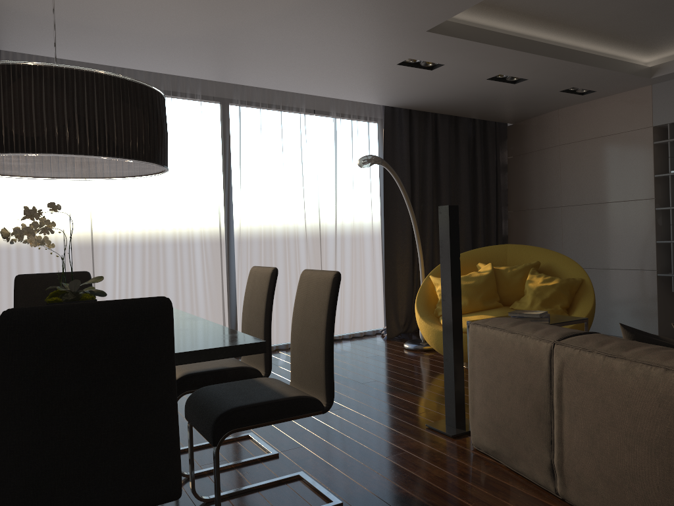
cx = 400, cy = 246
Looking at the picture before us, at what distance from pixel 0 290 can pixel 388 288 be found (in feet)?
11.4

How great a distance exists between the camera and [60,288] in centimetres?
203

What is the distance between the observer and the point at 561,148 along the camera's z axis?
6.56 meters

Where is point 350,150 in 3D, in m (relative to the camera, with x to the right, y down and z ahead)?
(-0.55, -1.07, 6.40)

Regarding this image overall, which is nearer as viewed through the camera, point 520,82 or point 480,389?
point 480,389

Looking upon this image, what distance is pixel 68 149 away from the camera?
6.50 ft

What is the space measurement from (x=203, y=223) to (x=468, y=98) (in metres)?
2.89

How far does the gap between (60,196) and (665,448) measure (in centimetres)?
464

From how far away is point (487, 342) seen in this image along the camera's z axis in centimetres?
277

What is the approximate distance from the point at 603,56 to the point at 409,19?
2.13 m

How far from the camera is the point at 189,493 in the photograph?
2.55m

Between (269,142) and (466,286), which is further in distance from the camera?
(269,142)

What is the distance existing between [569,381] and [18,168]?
7.64 ft

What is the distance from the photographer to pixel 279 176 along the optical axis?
5858 millimetres

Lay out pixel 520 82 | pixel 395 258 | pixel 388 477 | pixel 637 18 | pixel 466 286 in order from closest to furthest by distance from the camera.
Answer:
pixel 388 477 → pixel 637 18 → pixel 466 286 → pixel 520 82 → pixel 395 258

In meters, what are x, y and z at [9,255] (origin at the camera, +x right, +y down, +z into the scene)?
(-2.99, 0.07, 4.43)

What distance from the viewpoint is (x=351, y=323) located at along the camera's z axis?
6.39 metres

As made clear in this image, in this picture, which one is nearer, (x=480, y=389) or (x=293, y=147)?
(x=480, y=389)

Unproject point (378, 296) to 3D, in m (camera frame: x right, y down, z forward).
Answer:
(-0.25, 0.57, 6.68)

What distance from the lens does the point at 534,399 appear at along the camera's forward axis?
2.42 m

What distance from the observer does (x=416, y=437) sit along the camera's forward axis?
317 centimetres

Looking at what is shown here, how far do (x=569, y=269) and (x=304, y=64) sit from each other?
2834 mm

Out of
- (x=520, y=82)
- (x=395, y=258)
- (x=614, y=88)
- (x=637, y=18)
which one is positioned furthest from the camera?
(x=395, y=258)
